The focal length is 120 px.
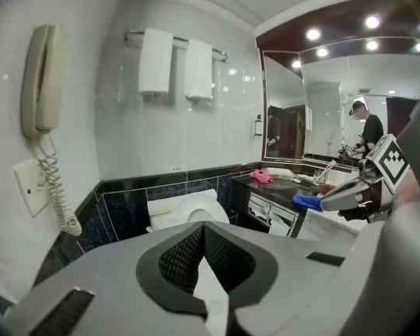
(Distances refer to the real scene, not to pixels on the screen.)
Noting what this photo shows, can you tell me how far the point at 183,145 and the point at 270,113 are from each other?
2.690 ft

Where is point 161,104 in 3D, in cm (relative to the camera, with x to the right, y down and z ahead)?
(-24.4, -31.8, 51.6)

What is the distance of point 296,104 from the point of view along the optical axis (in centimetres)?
84.3

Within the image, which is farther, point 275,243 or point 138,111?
point 138,111

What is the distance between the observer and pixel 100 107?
374mm

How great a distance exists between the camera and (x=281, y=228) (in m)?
0.544

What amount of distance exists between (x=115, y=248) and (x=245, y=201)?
0.812 metres

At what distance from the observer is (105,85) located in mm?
354

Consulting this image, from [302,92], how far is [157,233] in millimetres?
1340

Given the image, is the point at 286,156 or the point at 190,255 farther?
the point at 286,156

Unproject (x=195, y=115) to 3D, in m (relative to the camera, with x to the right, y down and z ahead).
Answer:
(-0.078, -0.294, 0.628)

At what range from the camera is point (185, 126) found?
2.004 feet

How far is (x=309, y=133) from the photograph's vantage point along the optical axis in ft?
2.827

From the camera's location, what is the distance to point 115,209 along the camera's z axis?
50.7cm

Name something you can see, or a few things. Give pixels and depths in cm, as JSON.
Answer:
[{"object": "blue cloth", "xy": [307, 201], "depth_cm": 46.4}, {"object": "toilet", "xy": [187, 213], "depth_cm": 46.9}]

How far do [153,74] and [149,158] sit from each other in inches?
15.58

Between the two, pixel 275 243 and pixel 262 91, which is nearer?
pixel 275 243

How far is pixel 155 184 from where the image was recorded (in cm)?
59.7
